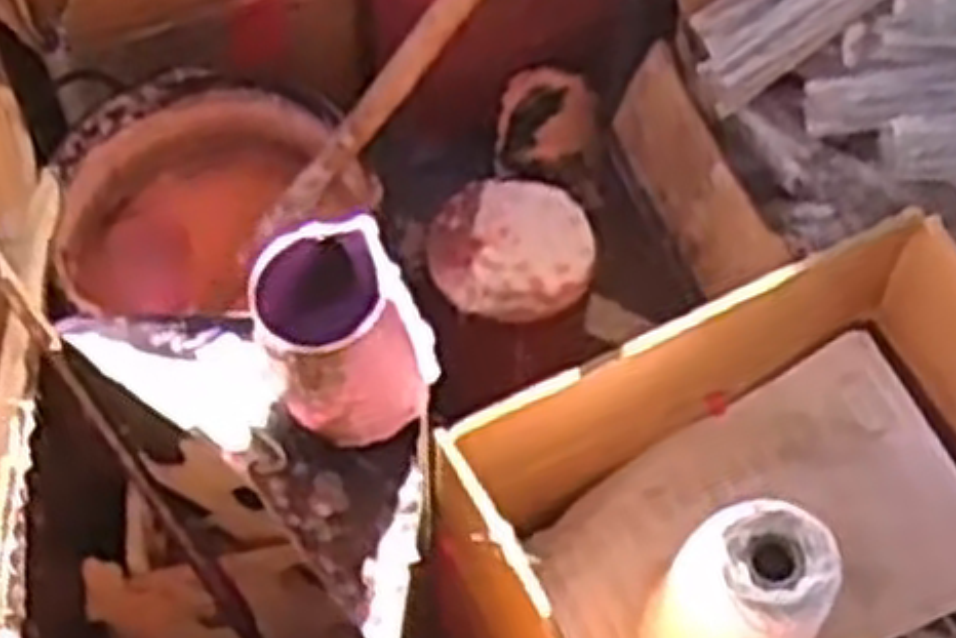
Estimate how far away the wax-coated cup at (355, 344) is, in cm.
84.1
